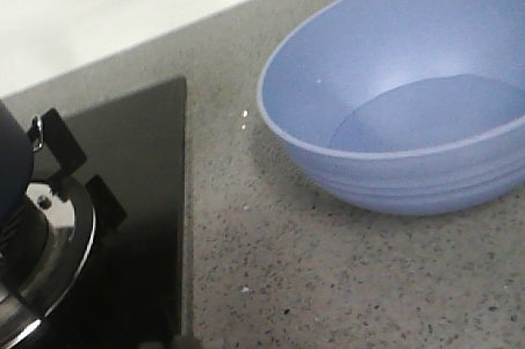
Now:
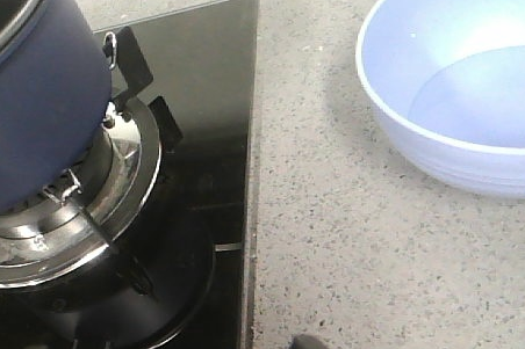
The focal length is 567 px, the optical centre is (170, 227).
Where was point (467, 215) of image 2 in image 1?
[398, 241]
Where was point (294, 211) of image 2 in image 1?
[228, 262]
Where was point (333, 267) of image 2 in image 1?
[271, 311]
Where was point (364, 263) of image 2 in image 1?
[300, 303]
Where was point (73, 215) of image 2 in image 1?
[6, 294]
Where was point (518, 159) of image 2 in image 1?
[417, 161]
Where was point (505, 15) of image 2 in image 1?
[404, 53]
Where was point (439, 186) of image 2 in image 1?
[365, 217]
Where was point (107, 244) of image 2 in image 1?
[39, 320]
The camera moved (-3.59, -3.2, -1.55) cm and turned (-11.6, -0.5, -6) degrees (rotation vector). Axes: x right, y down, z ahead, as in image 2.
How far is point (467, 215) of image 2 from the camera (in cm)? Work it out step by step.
In image 1: (398, 241)
Lens distortion: small
With the camera's turn undone = (398, 241) rotated by (11.6, 0.5, 6) degrees = (410, 150)
Shift in y = 150 − 215 = -65 px
Pixels from centre = 150 − 227 = -77 px
Depth = (focal length × move down − pixels from centre × move ahead) / shift = (567 × (-3.2) − (-77) × (-1.55)) / (-65) = (-1814.4 − 119.35) / (-65) = -1933.75 / (-65) = 29.8 cm
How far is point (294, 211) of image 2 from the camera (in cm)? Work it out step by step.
In image 1: (228, 262)
Lens distortion: small
With the camera's turn undone = (228, 262) rotated by (11.6, 0.5, 6) degrees = (235, 153)
Shift in x = 235 − 294 = -59 px
Pixels from centre = 235 − 170 = 65 px
Depth = (focal length × move right − pixels from centre × move ahead) / shift = (567 × (-3.59) − 65 × (-1.55)) / (-59) = (-2035.53 − (-100.75)) / (-59) = -1934.78 / (-59) = 32.8 cm
